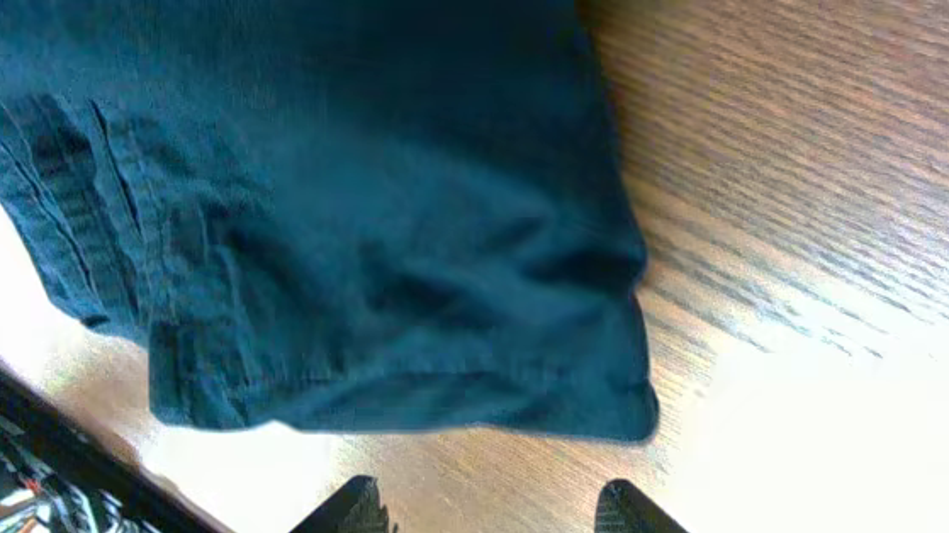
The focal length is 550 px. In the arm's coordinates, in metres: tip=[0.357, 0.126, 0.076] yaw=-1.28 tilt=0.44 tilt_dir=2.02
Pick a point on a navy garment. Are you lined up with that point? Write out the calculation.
Navy garment: at (384, 231)
Where the gripper would land: (600, 318)
Error right in the picture ~ -0.065 m
Error up in the picture ~ 0.016 m
Picture right, in the arm's axes = (cos(yaw), sin(yaw)) = (cos(-1.28), sin(-1.28)) = (0.287, -0.958)
Picture up, in the arm's axes = (-sin(yaw), cos(yaw)) = (0.958, 0.287)
Move = error right * picture right + error up * picture up = -0.065 * (0.287, -0.958) + 0.016 * (0.958, 0.287) = (-0.003, 0.067) m
Goal = tip + move = (0.357, 0.126) + (-0.003, 0.067) = (0.354, 0.193) m
Distance to move = sqrt((-0.003)**2 + 0.067**2) = 0.067 m
Lined up (within 0.02 m)? 0.067 >= 0.02, so no
